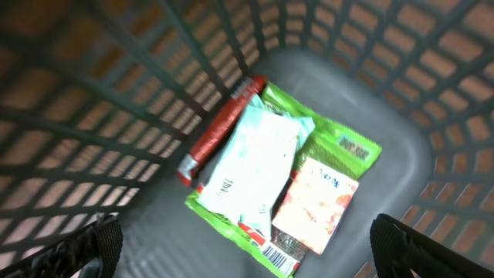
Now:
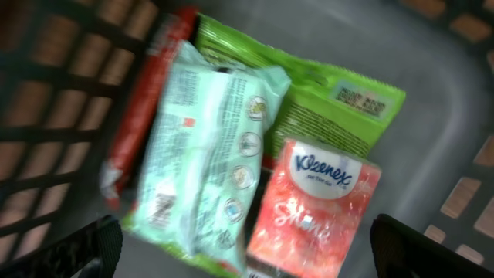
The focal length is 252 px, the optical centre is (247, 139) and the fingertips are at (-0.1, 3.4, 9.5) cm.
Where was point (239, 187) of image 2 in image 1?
[276, 180]
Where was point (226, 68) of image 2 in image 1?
[280, 113]
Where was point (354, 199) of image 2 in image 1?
[341, 197]
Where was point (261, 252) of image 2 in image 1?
[280, 224]
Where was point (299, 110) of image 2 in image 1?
[316, 146]
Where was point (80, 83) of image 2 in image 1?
[192, 103]
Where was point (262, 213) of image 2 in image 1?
[286, 198]
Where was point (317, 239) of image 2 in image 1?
[317, 218]
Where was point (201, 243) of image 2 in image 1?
[245, 212]
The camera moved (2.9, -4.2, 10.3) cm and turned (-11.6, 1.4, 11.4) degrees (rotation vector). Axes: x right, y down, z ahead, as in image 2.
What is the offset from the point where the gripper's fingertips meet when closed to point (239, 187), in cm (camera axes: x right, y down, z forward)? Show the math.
In image 1: (276, 180)
Lens distortion: small
Without the rotation = (276, 180) rotated by (11.6, -1.4, -11.4) degrees = (272, 123)
Parallax in y = 123 - 187 = -64 px
Pixels from centre = 123 - 139 = -16 px
Depth = (focal length * move down - pixels from centre * move ahead) / parallax = (252 * (-4.2) - (-16) * 10.3) / (-64) = (-1058.4 - (-164.8)) / (-64) = -893.6 / (-64) = 14.0 cm
Right of the camera = (x - centre x) * depth / focal length = (239 - 247) * 14.0 / 252 = -0.4 cm
Down from the camera = (y - centre y) * depth / focal length = (187 - 139) * 14.0 / 252 = 2.7 cm
Offset = (right, down, depth) - fingertips = (-0.4, 2.7, 14.0) - (-0.1, 3.4, 9.5) = (-0.3, -0.7, 4.5) cm
If I closed now, would that point be between the fingertips? no
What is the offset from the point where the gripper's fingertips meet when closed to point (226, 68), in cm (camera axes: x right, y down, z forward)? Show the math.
In image 1: (280, 113)
Lens distortion: small
Without the rotation = (280, 113) rotated by (11.6, -1.4, -11.4) degrees = (264, 54)
Parallax in x = 264 - 226 = 38 px
Pixels from centre = 264 - 247 = 17 px
Depth = (focal length * move right - pixels from centre * move ahead) / parallax = (252 * 2.9 - 17 * 10.3) / 38 = (730.8 - 175.1) / 38 = 555.7 / 38 = 14.6 cm
Right of the camera = (x - centre x) * depth / focal length = (226 - 247) * 14.6 / 252 = -1.2 cm
Down from the camera = (y - centre y) * depth / focal length = (68 - 139) * 14.6 / 252 = -4.1 cm
Offset = (right, down, depth) - fingertips = (-1.2, -4.1, 14.6) - (-0.1, 3.4, 9.5) = (-1.1, -7.5, 5.1) cm
If I closed now, would that point be between the fingertips? no
